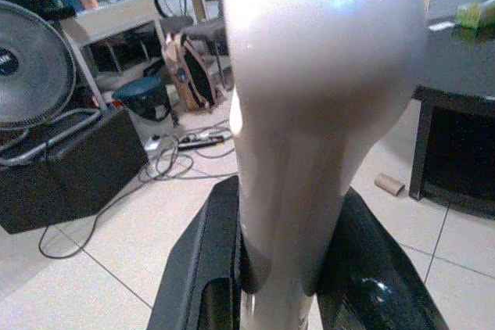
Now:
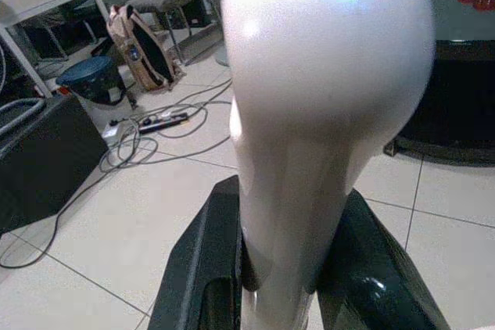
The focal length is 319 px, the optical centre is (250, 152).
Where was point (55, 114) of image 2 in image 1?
[108, 125]
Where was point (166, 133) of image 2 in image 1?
[202, 152]
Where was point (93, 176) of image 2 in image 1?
[132, 184]
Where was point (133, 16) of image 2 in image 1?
[186, 43]
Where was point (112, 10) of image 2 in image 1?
[168, 37]
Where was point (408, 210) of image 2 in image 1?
[428, 256]
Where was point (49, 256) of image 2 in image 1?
[85, 251]
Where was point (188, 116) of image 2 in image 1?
[224, 139]
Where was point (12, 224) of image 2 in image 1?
[57, 218]
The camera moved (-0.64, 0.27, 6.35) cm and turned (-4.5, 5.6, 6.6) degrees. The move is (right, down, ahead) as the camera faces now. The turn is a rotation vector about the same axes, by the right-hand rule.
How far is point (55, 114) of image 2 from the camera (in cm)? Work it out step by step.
Same point in image 1: (108, 125)
Lens distortion: small
Corrected for the turn = (108, 125) rotated by (4.5, -5.6, -6.6) degrees = (64, 117)
Parallax in x = 64 - 55 = 9 px, too small to triangulate
Depth ≈ 113.2 cm
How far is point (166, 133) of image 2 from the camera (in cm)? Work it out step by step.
Same point in image 1: (202, 152)
Lens distortion: small
Corrected for the turn = (202, 152) rotated by (4.5, -5.6, -6.6) degrees = (168, 134)
Parallax in x = 168 - 166 = 2 px, too small to triangulate
Depth ≈ 137.9 cm
